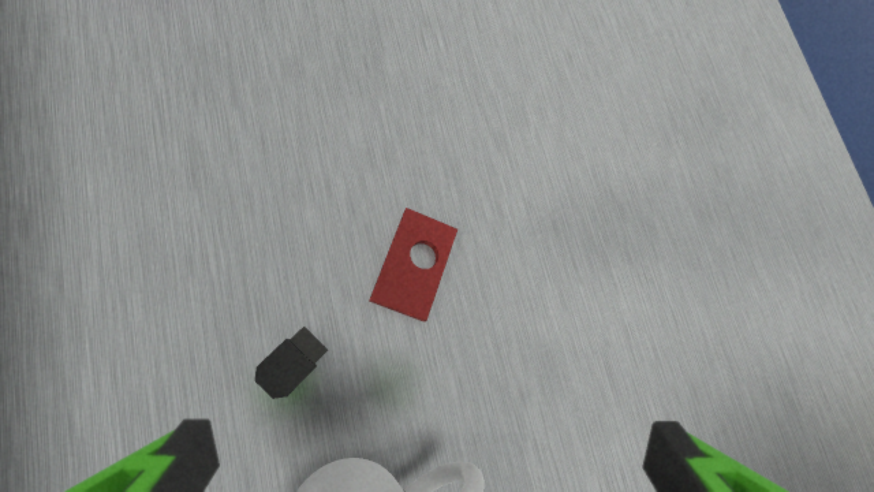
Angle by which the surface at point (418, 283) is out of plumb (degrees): 90
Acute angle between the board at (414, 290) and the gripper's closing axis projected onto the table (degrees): 71
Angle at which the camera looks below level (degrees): 70
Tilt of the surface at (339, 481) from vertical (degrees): 1
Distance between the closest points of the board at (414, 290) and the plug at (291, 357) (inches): 1.5
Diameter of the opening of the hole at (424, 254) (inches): 0.8
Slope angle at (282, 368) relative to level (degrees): 0
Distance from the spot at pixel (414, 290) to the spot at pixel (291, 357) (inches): 3.4
